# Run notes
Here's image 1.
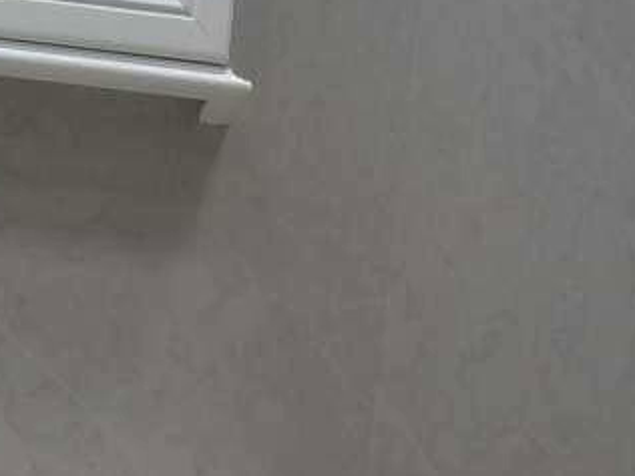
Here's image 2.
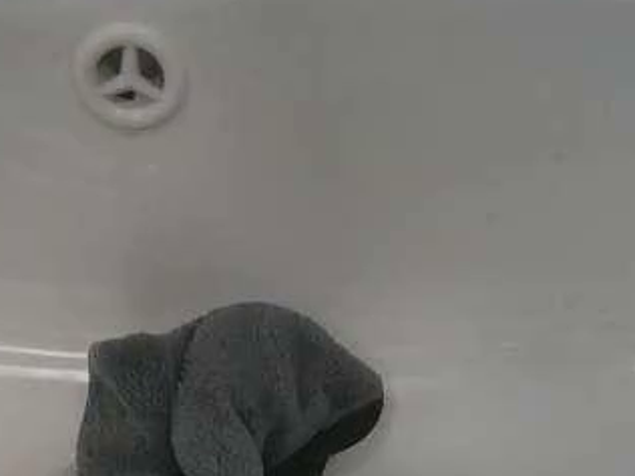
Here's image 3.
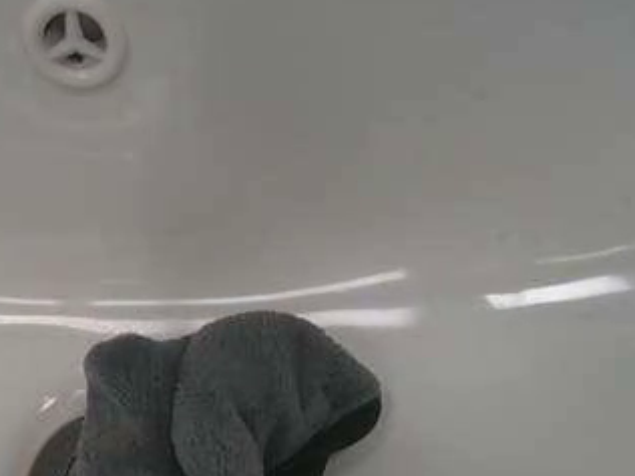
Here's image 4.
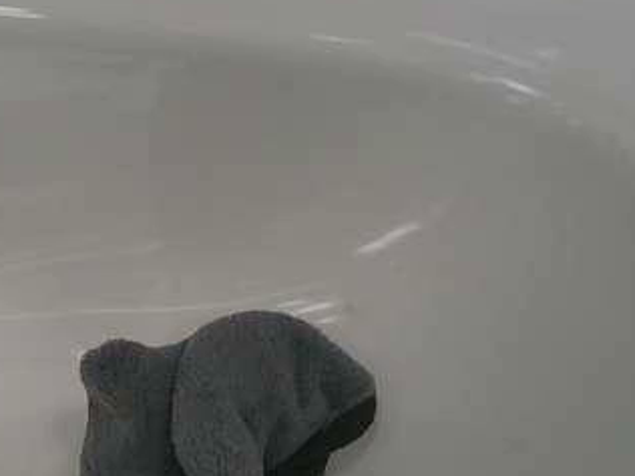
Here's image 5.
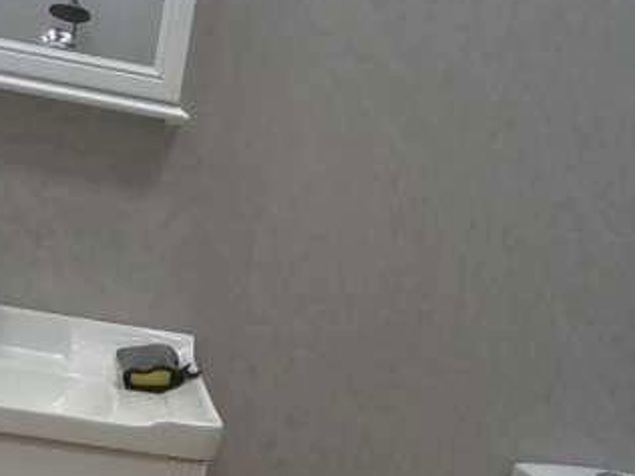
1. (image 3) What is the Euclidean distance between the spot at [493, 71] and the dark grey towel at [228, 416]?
From the spot at [493, 71] to the dark grey towel at [228, 416] it is 11.9 cm.
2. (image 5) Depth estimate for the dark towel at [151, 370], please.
From the lens, the dark towel at [151, 370] is about 120.0 cm away.
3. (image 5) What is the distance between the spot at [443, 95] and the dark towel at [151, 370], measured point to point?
From the spot at [443, 95] to the dark towel at [151, 370] it is 72.8 cm.
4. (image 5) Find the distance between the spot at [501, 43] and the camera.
The camera sees the spot at [501, 43] at a depth of 152.1 cm.
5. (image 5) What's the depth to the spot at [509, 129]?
The spot at [509, 129] is at a depth of 153.5 cm.
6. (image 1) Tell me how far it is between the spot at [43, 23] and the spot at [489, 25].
The 3D distance between the spot at [43, 23] and the spot at [489, 25] comes to 42.1 cm.
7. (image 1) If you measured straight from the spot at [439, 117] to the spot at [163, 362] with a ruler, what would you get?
The direct distance between the spot at [439, 117] and the spot at [163, 362] works out to 34.6 cm.
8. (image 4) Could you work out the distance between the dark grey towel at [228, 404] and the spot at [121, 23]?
Measured in 3D, the distance from the dark grey towel at [228, 404] to the spot at [121, 23] is 12.5 cm.
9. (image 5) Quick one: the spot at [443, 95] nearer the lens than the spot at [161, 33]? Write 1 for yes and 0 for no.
0
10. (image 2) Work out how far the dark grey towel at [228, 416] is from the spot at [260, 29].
Straight-line distance, the dark grey towel at [228, 416] to the spot at [260, 29]: 9.6 cm.
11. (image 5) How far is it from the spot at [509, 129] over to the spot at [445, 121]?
The distance separating the spot at [509, 129] and the spot at [445, 121] is roughly 12.4 cm.
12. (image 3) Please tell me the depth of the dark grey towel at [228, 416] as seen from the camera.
The camera is separated from the dark grey towel at [228, 416] by 18.3 cm.
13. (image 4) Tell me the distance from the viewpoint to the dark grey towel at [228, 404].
The dark grey towel at [228, 404] has a depth from the camera of 18.5 cm.
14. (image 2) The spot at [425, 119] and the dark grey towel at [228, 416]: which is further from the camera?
Ranking the spot at [425, 119] and the dark grey towel at [228, 416] by depth, the farther comes out as the spot at [425, 119].
